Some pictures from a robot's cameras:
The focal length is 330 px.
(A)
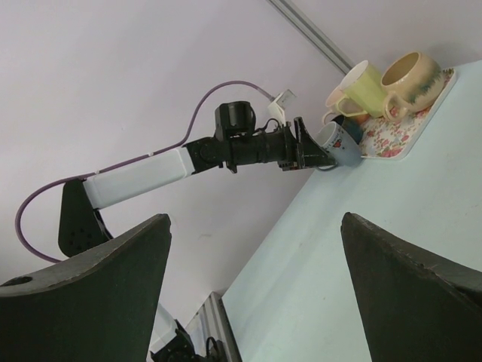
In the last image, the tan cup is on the right.
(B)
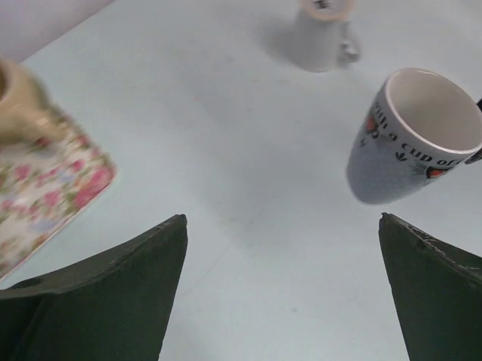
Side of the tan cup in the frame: left.
